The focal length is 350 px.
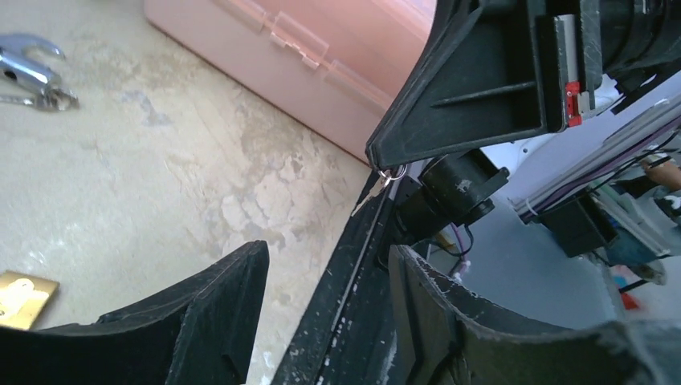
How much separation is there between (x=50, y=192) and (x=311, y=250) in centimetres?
24.0

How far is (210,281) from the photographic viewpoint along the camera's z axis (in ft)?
0.321

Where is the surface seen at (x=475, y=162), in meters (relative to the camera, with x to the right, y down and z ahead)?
(0.152, -0.039, 0.402)

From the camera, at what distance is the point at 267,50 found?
0.432m

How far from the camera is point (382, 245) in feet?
1.475

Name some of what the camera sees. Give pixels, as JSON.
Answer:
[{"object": "key", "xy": [391, 172]}]

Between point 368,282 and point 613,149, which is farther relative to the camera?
point 613,149

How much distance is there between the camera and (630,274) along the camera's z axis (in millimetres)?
1529

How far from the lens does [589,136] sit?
0.628 m

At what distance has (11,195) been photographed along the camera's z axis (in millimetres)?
262

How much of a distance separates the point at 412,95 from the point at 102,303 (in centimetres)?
26.4

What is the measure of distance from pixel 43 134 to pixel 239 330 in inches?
12.54

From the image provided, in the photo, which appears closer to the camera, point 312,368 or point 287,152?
point 312,368

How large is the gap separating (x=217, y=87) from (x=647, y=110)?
0.681 m

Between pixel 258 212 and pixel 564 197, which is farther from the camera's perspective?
pixel 564 197

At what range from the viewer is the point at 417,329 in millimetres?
96

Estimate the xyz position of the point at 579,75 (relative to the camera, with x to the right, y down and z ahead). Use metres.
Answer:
(0.104, -0.053, 0.152)

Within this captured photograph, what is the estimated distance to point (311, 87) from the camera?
454 mm
